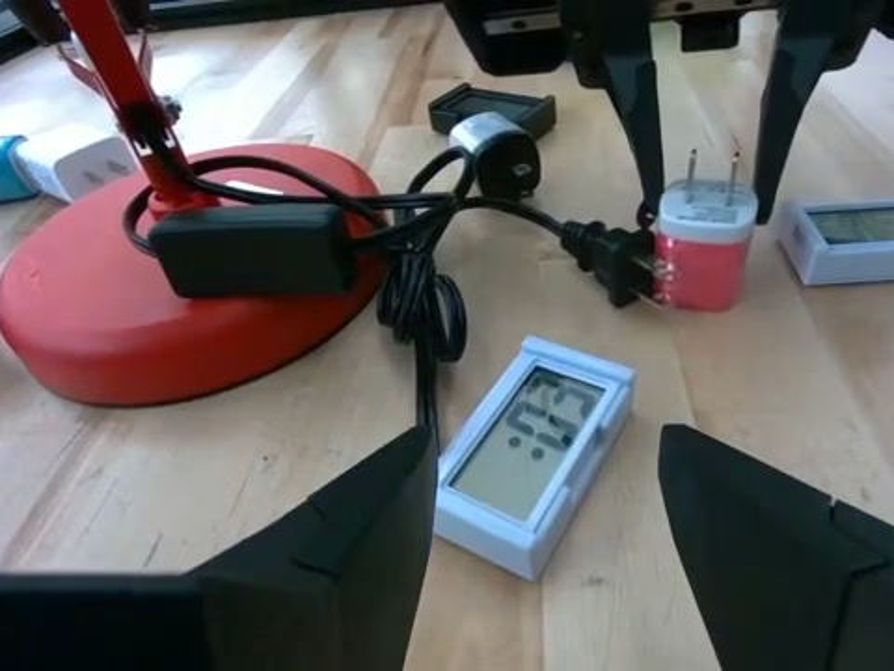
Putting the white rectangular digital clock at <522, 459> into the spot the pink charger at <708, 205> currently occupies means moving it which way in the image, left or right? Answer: right
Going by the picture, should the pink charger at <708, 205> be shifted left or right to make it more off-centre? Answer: right
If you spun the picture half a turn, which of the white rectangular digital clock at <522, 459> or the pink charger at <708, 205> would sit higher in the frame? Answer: the white rectangular digital clock
